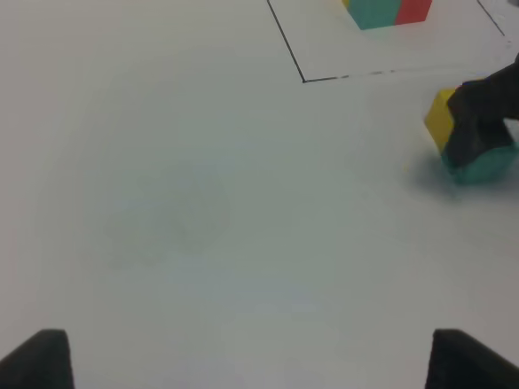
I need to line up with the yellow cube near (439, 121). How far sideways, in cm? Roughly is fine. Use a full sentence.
The left/right gap between the gripper fingers and the yellow cube near (439, 121) measures 17 cm right.

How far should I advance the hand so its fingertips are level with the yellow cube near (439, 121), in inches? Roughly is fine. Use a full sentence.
Counting only the direction the gripper points, the yellow cube near (439, 121) is ahead of the jaw tips by 15 in.

